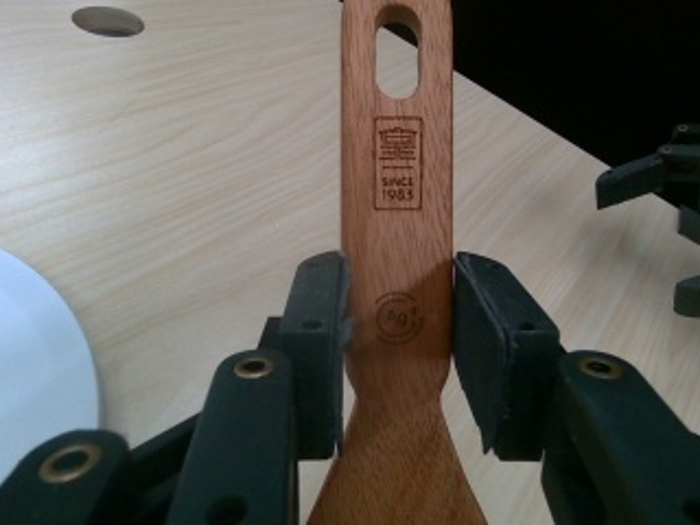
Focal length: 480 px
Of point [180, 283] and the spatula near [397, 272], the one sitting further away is point [180, 283].
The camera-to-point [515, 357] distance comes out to 7.0 cm.
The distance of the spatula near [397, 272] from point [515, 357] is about 3.1 cm.
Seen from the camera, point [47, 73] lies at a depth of 29.8 cm.
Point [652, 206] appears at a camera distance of 38.6 cm.
